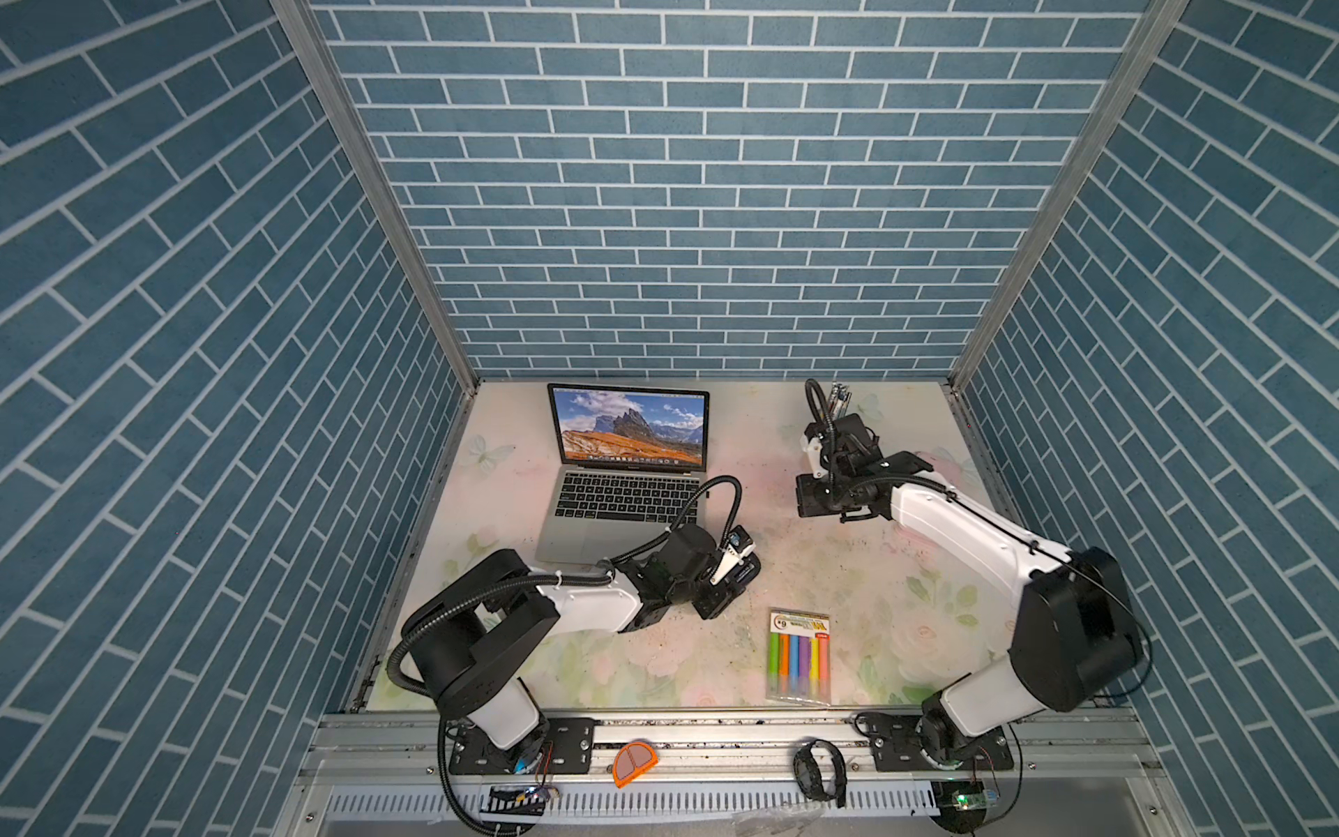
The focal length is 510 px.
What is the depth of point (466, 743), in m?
0.750
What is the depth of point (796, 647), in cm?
83.7
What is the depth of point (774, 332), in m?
1.166
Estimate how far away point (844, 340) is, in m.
1.184
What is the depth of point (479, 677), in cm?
43.9
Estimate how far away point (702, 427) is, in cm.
98.0
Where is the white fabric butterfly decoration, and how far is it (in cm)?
(475, 443), 111.5 cm
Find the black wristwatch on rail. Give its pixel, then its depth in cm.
(808, 773), 69.3 cm
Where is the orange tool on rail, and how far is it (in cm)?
(633, 761), 71.3 cm
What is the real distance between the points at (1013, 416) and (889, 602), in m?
0.494
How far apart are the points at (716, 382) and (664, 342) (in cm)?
16.2
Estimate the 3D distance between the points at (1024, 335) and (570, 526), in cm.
98.5
